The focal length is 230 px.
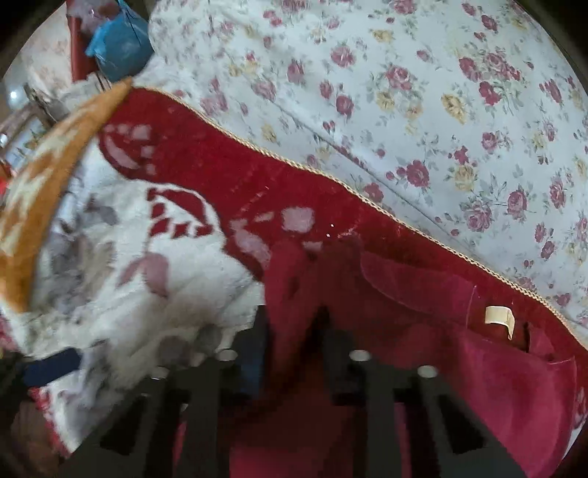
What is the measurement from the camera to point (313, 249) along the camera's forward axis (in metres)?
0.185

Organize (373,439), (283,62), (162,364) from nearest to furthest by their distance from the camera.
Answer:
1. (373,439)
2. (162,364)
3. (283,62)

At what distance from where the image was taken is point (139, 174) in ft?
0.739

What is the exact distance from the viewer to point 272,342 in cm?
10.1

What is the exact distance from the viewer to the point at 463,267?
17.7cm

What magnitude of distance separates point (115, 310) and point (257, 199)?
0.180 meters

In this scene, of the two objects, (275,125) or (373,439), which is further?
(275,125)

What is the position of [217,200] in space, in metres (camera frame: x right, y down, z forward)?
(-0.079, -0.057, 0.232)

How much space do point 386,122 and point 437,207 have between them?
9.5 centimetres

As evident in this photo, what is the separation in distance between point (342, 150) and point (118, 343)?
0.913 feet

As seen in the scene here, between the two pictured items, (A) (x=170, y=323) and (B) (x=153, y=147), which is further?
(B) (x=153, y=147)

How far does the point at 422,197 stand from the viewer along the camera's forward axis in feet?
0.618

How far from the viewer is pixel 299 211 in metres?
0.197

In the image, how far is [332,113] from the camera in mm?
195

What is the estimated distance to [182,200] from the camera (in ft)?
0.773

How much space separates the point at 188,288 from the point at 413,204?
21.9 cm

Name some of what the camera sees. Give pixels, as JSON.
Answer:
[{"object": "red garment", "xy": [423, 331]}]

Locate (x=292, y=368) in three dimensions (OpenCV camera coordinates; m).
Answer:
(0.001, 0.056, 0.099)
